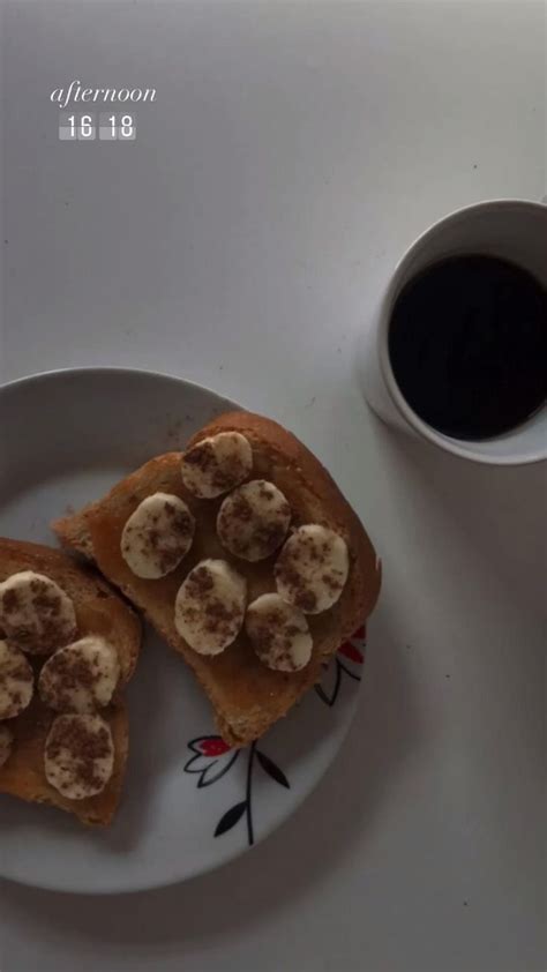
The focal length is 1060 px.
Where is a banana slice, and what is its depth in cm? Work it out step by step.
Position in the image: (210, 606)
Edges: (202, 653), (219, 560)
Size in pixels = sqrt((219 - 202)^2 + (653 - 560)^2) = 95 px
Actual size ≈ 3.4 cm
Distance = focal length * actual size / size in pixels = 1060 * 3.4 / 95 = 37.9 cm
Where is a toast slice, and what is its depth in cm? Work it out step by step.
Position in the image: (238, 664)
Edges: (166, 454), (305, 689)
Size in pixels = sqrt((305 - 166)^2 + (689 - 454)^2) = 273 px
Actual size ≈ 9.9 cm
Distance = focal length * actual size / size in pixels = 1060 * 9.9 / 273 = 38.4 cm
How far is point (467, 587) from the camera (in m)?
0.41
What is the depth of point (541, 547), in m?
0.41
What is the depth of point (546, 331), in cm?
37.0
